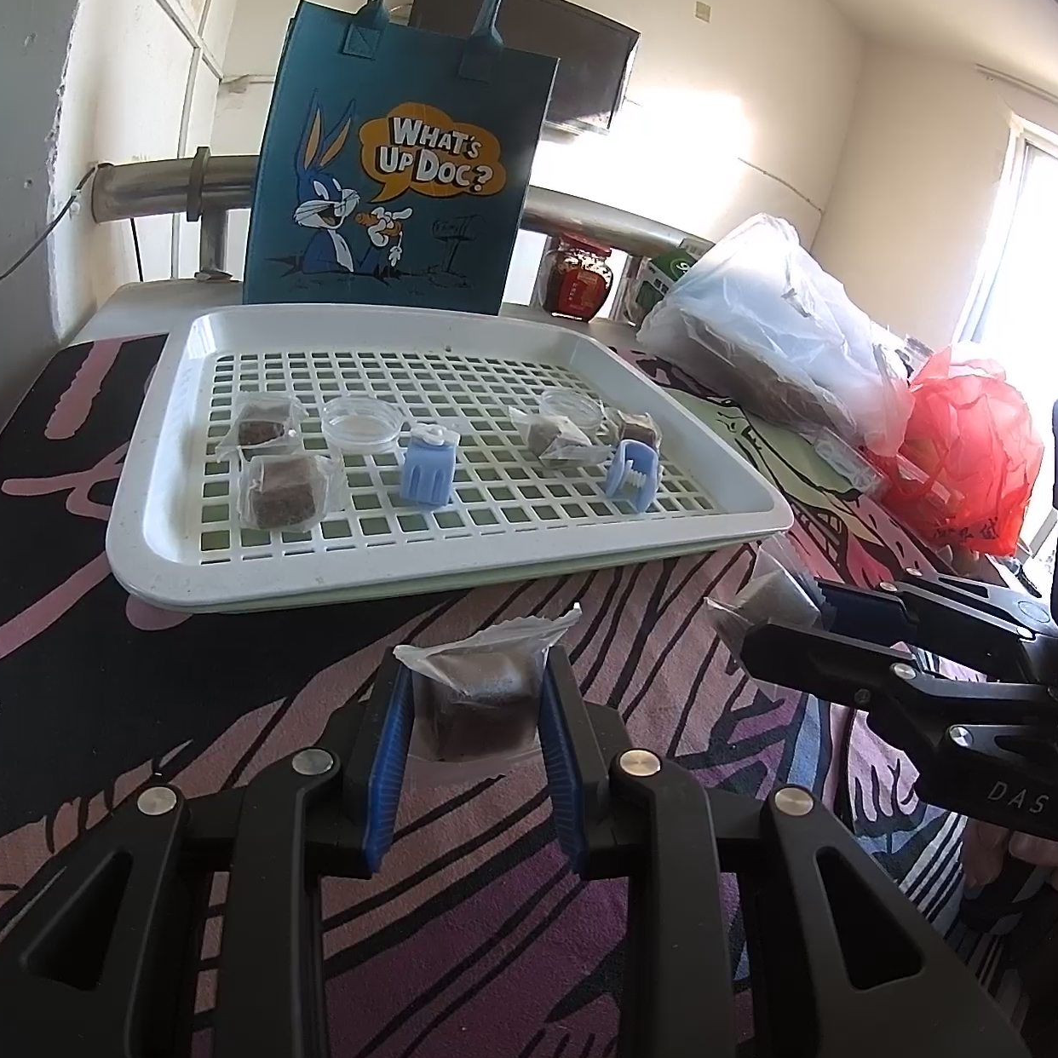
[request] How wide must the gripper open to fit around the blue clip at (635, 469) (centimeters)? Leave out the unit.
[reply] 2.7
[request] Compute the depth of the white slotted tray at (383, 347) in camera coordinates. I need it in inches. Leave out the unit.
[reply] 13.6
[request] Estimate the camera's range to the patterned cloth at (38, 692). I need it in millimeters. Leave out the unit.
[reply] 120
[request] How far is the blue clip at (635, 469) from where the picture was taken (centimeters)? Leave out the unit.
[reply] 26.4
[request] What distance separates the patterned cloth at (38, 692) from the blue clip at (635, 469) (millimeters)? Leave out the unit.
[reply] 281
